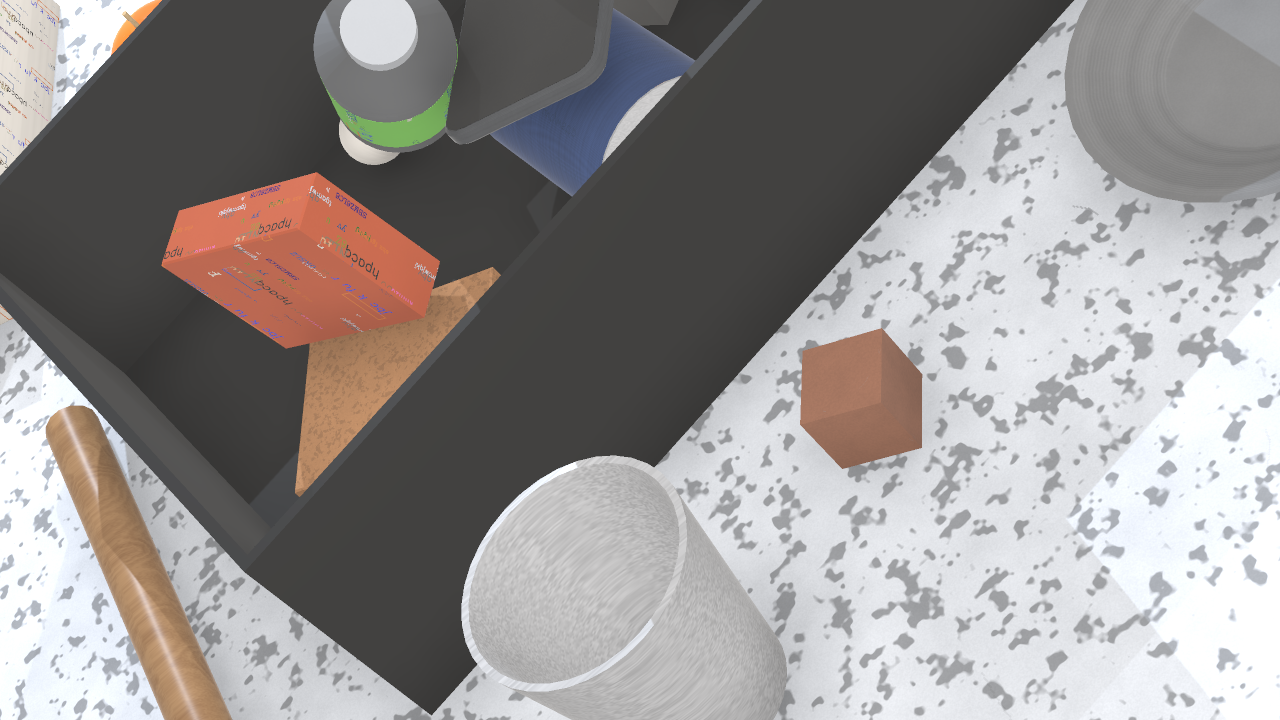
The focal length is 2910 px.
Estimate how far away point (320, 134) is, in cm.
134.5
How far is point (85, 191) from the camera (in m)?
1.289
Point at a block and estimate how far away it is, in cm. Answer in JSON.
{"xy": [861, 399], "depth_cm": 105.5}
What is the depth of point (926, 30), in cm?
111.6
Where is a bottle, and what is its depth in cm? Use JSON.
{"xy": [388, 69], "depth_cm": 115.1}
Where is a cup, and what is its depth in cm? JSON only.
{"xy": [600, 593], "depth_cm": 106.0}
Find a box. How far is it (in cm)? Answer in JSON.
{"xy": [301, 262], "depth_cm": 117.1}
